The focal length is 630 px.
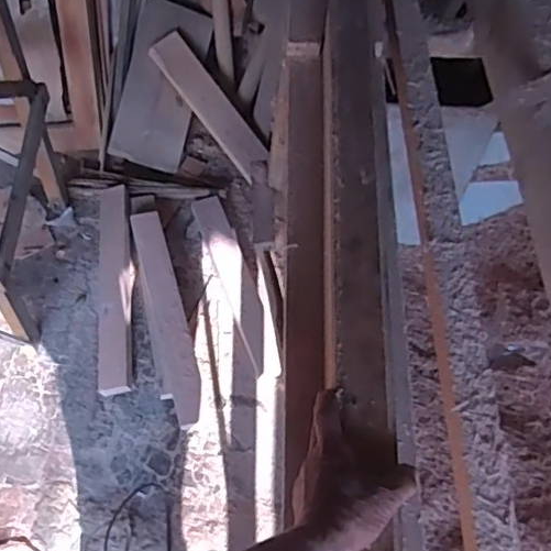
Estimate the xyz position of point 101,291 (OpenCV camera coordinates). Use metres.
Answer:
(-0.437, 0.045, 1.510)

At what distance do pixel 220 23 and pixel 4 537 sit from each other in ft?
4.679

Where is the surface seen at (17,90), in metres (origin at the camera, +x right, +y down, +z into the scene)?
(-0.524, -0.366, 1.239)

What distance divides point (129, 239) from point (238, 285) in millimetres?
301

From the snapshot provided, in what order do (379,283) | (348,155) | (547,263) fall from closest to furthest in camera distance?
(379,283), (348,155), (547,263)

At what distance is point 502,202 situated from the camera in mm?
1651

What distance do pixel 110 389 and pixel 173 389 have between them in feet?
0.487

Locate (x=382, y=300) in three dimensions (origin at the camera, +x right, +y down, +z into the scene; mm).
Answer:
(104, 32, 689)

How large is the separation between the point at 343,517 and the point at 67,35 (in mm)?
1536

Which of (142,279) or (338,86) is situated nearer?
(338,86)

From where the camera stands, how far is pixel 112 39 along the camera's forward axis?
175.9cm

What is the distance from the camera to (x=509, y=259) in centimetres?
157.2

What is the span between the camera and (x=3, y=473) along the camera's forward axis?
125.5 cm

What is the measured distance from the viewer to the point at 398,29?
3.822ft

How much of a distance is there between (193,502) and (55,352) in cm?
49.1

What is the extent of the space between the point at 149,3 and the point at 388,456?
1.535m

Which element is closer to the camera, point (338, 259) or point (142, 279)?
point (338, 259)

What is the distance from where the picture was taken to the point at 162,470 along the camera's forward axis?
4.284ft

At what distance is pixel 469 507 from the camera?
72.9 cm

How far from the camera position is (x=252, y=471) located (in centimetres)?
130.7

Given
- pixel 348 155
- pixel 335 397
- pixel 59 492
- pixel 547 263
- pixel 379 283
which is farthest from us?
pixel 59 492

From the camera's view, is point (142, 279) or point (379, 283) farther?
point (142, 279)

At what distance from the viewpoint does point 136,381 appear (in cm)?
139.9
